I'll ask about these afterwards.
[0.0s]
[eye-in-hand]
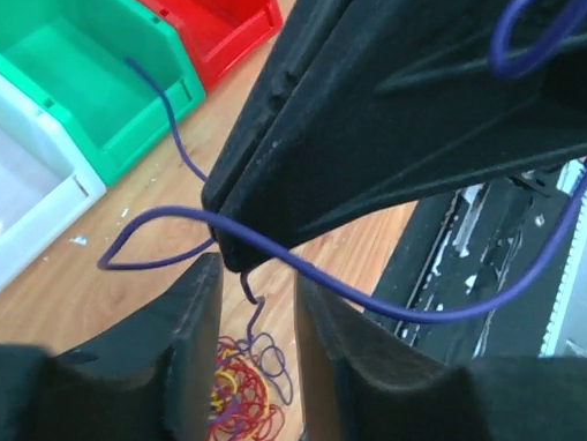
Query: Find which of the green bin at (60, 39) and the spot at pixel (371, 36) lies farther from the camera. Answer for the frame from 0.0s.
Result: The green bin at (60, 39)
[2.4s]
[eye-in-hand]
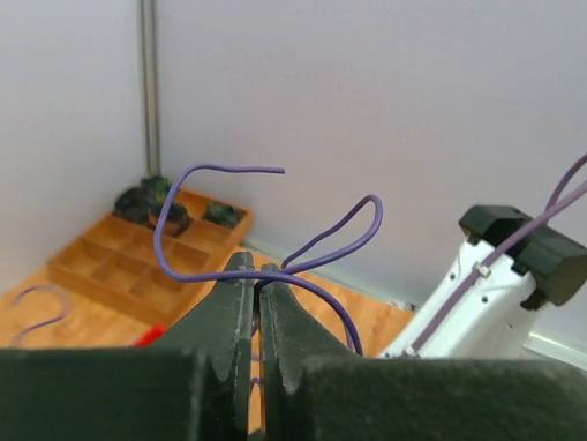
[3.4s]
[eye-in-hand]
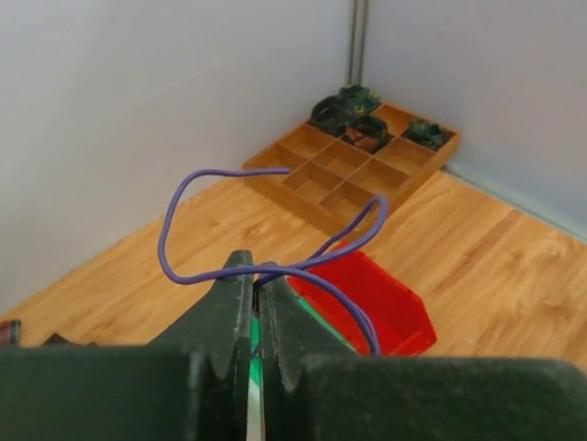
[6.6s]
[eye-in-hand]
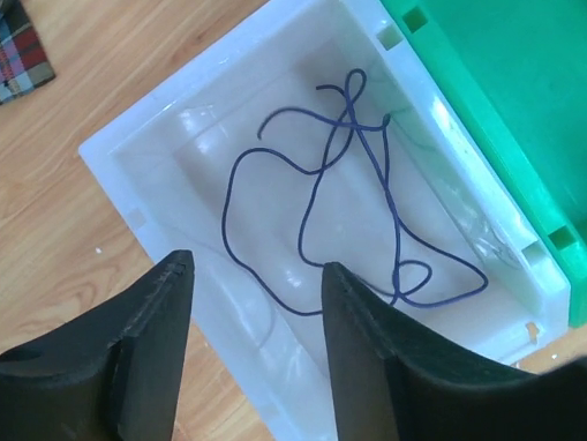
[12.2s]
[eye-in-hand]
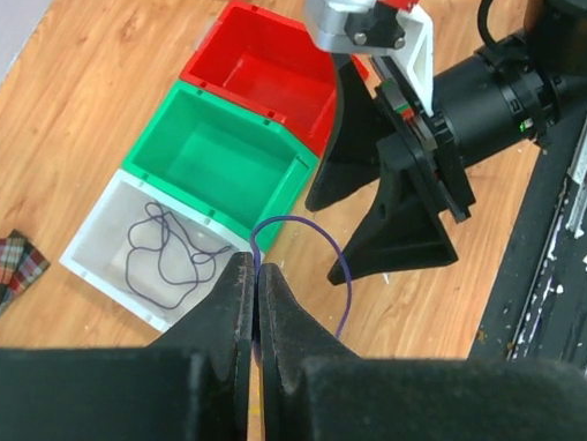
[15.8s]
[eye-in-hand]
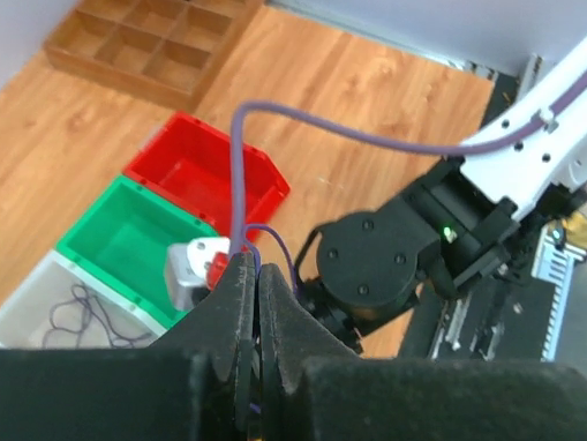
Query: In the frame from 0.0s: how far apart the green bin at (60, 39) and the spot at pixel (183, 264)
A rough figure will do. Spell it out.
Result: Twenty-four centimetres
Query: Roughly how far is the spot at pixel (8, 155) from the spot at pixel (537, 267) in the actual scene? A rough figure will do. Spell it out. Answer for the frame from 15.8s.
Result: Seventy-five centimetres
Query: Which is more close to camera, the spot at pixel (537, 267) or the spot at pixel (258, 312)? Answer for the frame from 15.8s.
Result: The spot at pixel (258, 312)
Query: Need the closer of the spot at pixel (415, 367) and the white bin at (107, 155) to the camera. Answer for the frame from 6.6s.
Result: The spot at pixel (415, 367)
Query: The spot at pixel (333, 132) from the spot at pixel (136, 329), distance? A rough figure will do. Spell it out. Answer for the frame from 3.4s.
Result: Fifty-three centimetres
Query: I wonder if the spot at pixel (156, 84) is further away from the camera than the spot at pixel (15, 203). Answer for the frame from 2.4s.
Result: Yes
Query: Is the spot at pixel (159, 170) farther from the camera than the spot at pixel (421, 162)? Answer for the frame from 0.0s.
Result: Yes
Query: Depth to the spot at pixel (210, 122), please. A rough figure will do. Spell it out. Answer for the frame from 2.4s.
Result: One hundred four centimetres
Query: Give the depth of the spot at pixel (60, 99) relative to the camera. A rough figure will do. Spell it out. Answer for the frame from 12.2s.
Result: Sixty-seven centimetres
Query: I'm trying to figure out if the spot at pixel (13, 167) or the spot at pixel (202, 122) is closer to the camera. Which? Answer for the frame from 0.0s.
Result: The spot at pixel (13, 167)
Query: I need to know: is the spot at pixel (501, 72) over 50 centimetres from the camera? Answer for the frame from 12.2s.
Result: No
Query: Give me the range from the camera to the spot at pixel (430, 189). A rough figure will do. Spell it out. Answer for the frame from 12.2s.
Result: Twenty-five centimetres
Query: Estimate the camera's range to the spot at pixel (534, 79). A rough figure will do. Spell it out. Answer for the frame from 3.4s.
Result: Eighty-four centimetres
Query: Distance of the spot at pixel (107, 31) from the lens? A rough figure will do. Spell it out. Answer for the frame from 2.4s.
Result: Eighty-nine centimetres
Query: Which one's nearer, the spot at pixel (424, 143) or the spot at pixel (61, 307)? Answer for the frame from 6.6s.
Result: The spot at pixel (424, 143)
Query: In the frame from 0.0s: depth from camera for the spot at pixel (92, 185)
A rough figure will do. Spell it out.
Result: Thirty-seven centimetres
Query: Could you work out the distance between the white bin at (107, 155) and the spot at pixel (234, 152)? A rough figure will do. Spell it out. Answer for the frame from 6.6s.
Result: Eight centimetres
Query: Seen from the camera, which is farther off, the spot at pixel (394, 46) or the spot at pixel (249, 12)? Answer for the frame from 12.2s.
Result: The spot at pixel (249, 12)
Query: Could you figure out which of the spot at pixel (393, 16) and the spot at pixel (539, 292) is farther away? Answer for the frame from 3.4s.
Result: The spot at pixel (393, 16)
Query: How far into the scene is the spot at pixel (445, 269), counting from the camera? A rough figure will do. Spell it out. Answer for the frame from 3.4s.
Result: Eighty-one centimetres
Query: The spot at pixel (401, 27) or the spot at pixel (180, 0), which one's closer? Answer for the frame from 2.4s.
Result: The spot at pixel (401, 27)
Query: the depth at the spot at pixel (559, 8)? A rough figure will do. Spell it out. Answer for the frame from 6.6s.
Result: Twenty-four centimetres
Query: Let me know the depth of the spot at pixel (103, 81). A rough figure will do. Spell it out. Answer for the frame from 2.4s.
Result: Ninety-two centimetres
